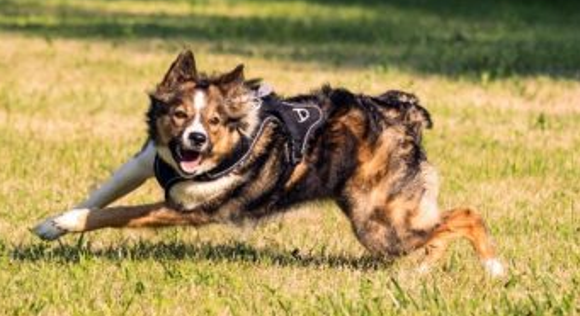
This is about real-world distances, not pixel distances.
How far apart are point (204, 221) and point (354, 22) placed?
1619cm

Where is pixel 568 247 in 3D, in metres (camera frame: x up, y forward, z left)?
(-0.42, 9.53, -1.31)

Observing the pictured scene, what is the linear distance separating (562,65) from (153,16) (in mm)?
7965

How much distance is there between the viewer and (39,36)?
22057 millimetres

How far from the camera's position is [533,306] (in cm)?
763

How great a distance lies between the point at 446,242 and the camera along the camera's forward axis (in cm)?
903

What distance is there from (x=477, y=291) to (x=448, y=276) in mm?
427

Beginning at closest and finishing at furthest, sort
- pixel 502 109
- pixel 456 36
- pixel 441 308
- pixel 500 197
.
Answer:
pixel 441 308, pixel 500 197, pixel 502 109, pixel 456 36

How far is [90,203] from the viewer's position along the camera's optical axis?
9.16 metres

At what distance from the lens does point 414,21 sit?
82.0 feet

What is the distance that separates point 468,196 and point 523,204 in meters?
0.43

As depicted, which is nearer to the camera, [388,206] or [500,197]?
[388,206]

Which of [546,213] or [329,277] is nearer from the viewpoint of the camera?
[329,277]

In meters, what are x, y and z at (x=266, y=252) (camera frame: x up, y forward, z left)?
(-0.44, 9.50, 0.11)

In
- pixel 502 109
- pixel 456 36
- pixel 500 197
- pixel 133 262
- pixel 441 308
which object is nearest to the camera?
pixel 441 308

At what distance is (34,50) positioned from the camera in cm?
2032

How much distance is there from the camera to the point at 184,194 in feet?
28.1

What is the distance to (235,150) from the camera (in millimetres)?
8564

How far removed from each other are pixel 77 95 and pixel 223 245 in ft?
21.6

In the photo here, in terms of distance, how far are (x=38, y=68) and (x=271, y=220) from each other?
32.2 ft

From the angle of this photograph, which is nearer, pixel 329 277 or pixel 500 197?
pixel 329 277

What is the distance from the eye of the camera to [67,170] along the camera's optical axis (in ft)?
39.5

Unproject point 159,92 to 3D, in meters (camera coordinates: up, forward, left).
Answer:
(0.27, 8.49, 0.54)
